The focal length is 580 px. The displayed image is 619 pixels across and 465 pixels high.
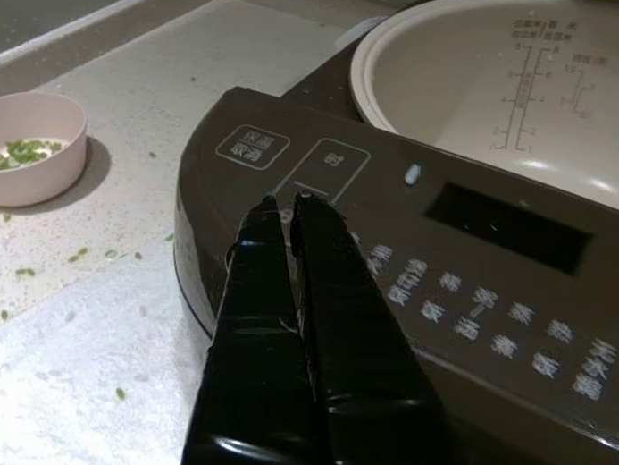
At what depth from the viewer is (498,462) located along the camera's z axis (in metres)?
0.137

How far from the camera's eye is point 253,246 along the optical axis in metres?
0.118

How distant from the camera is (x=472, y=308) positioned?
149 millimetres

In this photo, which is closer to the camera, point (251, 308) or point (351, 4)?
point (251, 308)

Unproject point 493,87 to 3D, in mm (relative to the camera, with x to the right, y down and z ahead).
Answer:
(122, -97, 400)

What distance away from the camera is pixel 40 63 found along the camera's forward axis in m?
0.589

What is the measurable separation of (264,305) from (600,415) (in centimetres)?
8.2

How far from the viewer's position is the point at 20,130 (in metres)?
0.507

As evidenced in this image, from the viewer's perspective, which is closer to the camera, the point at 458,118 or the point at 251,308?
the point at 251,308

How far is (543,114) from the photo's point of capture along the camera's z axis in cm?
41.2

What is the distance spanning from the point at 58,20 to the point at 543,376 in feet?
2.072

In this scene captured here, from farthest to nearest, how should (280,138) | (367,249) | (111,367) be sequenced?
1. (111,367)
2. (280,138)
3. (367,249)

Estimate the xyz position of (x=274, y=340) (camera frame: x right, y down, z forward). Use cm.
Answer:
(-0.6, 1.8, 9.2)

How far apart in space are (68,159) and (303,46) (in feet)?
1.140

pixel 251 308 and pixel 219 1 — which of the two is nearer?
pixel 251 308

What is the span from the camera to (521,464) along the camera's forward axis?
13.3 centimetres

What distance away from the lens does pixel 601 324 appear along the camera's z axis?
146 millimetres

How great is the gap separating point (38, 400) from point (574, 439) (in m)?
0.300

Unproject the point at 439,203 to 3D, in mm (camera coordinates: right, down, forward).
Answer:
(38, -8, 173)

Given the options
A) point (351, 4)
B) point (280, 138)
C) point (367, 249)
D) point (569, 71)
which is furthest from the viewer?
point (351, 4)

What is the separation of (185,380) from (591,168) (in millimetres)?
310

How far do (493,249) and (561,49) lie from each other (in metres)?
0.279

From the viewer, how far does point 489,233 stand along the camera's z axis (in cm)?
16.5
